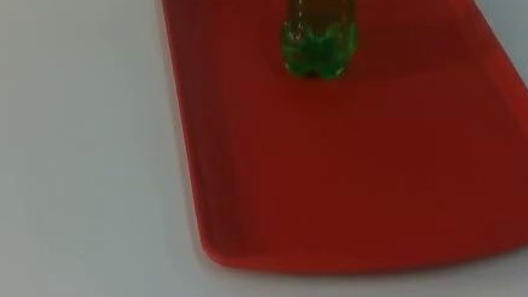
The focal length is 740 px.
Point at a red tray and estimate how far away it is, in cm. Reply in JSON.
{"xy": [397, 196], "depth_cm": 50.6}
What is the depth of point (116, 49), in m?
0.620
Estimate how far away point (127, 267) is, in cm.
47.8
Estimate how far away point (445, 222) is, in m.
0.490
